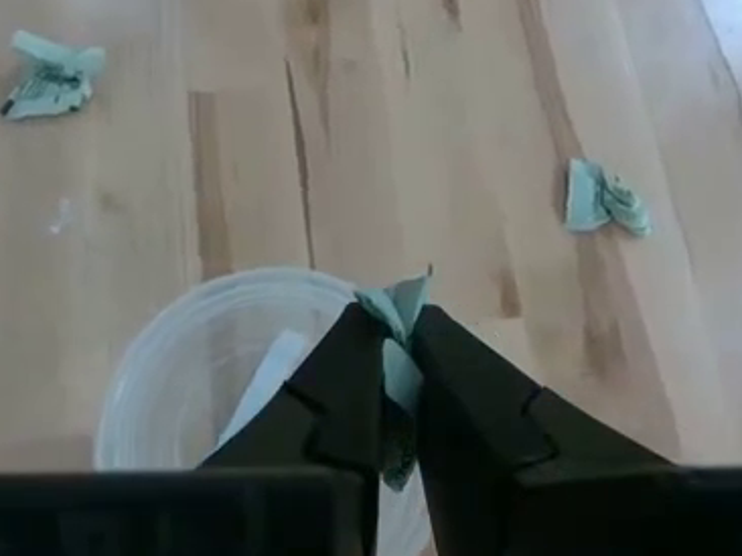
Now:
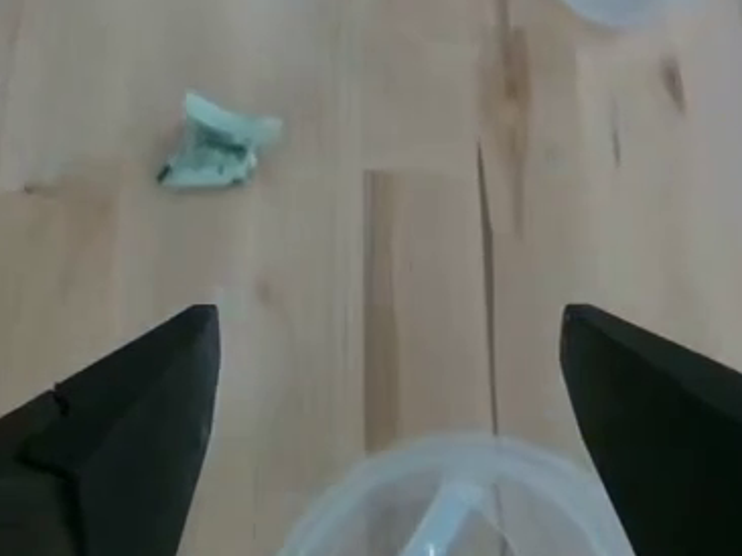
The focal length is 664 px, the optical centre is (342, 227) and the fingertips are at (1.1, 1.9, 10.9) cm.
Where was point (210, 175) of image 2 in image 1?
[48, 105]
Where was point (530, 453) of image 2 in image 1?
[340, 285]
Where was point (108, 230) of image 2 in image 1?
out of view
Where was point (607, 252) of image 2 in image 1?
[401, 145]
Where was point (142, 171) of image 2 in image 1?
out of view
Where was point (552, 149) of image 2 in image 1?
[350, 63]
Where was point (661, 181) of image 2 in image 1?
[445, 84]
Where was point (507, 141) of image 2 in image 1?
[312, 59]
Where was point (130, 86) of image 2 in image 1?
out of view
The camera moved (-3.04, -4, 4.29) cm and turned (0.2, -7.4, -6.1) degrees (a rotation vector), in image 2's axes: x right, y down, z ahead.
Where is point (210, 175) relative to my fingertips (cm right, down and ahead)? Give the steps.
Same point in image 1: (48, 105)
Lens distortion: small
Corrected for the turn = (48, 105) rotated by (-0.2, 7.4, 6.1) degrees = (159, 88)
Disparity in y = 88 - 175 = -87 px
Pixels from centre = 88 - 227 = -139 px
Depth = (focal length * move down - pixels from centre * move ahead) / disparity = (664 * (-4) - (-139) * 4.29) / (-87) = (-2656 - (-596.31)) / (-87) = -2059.69 / (-87) = 23.7 cm
Right of the camera = (x - centre x) * depth / focal length = (210 - 342) * 23.7 / 664 = -4.7 cm
Down from the camera = (y - centre y) * depth / focal length = (175 - 227) * 23.7 / 664 = -1.9 cm
Offset = (right, down, depth) - fingertips = (-4.7, -1.9, 23.7) - (1.1, 1.9, 10.9) = (-5.8, -3.8, 12.8) cm
Between the fingers? no
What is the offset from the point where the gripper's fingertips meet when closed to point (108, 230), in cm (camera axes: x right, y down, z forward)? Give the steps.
Same point in image 1: out of view, so can't triangulate
Depth ≈ 22.9 cm
Right of the camera = (x - centre x) * depth / focal length = (108 - 342) * 22.9 / 664 = -8.1 cm
Down from the camera = (y - centre y) * depth / focal length = (230 - 227) * 22.9 / 664 = 0.1 cm
Offset = (right, down, depth) - fingertips = (-8.1, 0.1, 22.9) - (1.1, 1.9, 10.9) = (-9.2, -1.8, 12.0) cm
Between the fingers? no
